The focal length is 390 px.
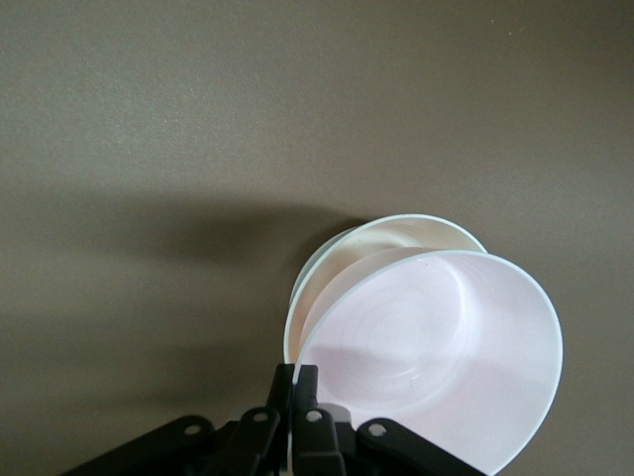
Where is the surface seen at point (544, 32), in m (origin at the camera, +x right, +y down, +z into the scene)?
(0.137, -0.128, 0.232)

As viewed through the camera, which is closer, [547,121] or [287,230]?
[287,230]

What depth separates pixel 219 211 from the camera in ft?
0.65

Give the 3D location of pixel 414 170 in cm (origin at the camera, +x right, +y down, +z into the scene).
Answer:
(5.5, -4.2, 22.5)

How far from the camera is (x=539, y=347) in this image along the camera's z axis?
0.551 ft

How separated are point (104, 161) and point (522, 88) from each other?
0.24 m

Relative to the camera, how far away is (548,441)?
30.4 centimetres

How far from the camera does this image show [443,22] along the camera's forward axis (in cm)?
21.3

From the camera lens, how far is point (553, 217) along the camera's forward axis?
0.26 metres

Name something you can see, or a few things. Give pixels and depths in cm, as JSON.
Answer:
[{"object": "pink bowl", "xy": [436, 367], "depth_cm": 20.3}, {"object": "white bowl", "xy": [371, 243], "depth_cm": 22.2}]

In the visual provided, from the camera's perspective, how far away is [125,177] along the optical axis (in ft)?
0.60

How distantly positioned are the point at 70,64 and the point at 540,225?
28.4cm

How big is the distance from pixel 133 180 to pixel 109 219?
0.86 inches

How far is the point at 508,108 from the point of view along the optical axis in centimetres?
23.5

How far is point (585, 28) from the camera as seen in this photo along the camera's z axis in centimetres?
23.9

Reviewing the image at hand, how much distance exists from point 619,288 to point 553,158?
0.13 m

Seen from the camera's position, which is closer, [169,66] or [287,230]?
[169,66]
